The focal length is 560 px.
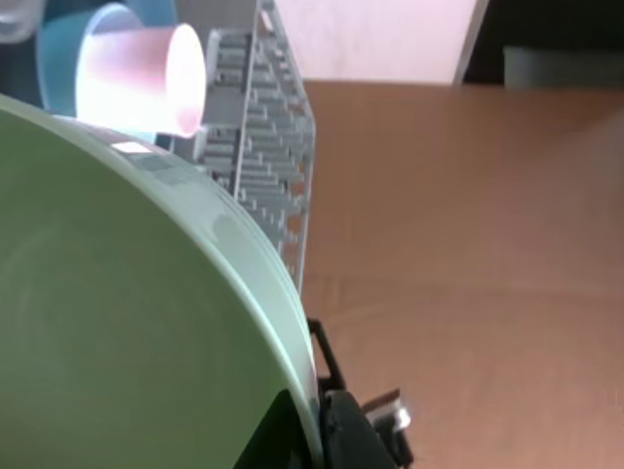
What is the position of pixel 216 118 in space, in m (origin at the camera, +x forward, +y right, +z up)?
(0.520, -0.090, 0.109)

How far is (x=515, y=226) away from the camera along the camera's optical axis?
1.089 m

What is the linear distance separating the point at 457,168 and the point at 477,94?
0.163 m

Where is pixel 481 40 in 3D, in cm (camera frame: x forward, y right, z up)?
(97.8, 30.0, 34.5)

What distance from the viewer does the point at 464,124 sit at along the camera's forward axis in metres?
1.132

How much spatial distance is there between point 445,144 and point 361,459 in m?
1.116

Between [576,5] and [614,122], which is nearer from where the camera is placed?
[576,5]

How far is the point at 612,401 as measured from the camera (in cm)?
102.1

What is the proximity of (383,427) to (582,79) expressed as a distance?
0.930 meters

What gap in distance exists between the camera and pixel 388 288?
1.099 m

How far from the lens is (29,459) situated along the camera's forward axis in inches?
5.49

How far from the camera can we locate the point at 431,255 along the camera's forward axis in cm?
110.0

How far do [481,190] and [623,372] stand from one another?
0.423 meters

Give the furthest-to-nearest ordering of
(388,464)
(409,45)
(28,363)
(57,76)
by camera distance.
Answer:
1. (409,45)
2. (57,76)
3. (28,363)
4. (388,464)

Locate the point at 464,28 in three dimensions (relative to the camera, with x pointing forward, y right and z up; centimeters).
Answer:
(93.9, 25.9, 35.2)

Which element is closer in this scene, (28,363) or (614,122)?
(28,363)

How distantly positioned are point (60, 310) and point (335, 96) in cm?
109.4

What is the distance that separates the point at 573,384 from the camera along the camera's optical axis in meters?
1.033

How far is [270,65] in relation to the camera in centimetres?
71.9

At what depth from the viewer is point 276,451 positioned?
70 mm

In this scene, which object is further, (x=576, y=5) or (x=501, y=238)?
(x=501, y=238)

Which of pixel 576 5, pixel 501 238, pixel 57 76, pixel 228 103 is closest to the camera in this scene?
pixel 57 76

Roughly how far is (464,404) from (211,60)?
2.649 ft
